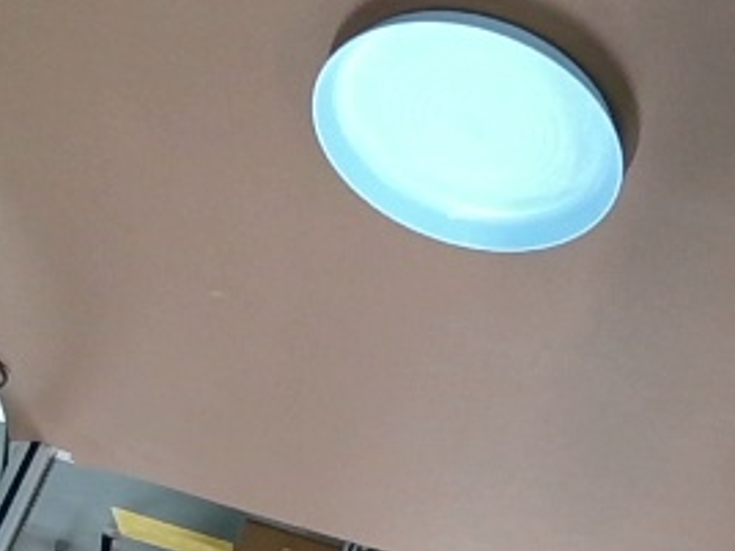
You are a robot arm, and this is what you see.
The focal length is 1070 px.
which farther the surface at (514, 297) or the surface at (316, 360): The surface at (316, 360)
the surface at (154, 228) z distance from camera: 844 millimeters
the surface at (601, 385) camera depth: 834 millimeters
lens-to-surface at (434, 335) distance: 851 millimeters
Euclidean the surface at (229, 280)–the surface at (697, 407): 390 millimeters
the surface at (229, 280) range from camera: 878 millimeters
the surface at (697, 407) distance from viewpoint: 818 millimeters
